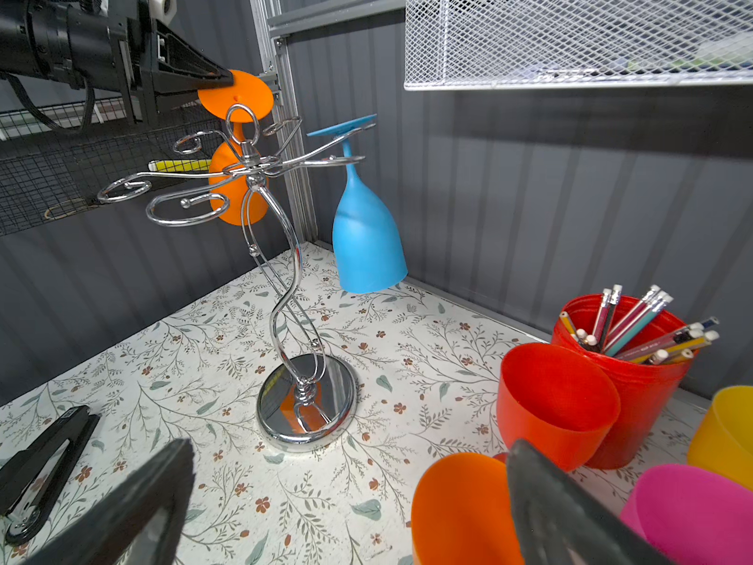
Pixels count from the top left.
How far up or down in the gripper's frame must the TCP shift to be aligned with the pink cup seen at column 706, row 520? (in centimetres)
down by 13.3
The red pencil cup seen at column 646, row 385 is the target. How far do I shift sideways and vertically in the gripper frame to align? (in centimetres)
right by 26.7 / down by 12.1
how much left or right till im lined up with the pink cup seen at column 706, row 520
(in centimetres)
right by 22.8
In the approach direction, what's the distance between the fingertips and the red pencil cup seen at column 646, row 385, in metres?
0.146
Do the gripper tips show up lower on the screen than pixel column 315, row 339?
yes
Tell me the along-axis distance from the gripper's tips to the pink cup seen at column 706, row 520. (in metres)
0.050
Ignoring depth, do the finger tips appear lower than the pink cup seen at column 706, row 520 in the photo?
no
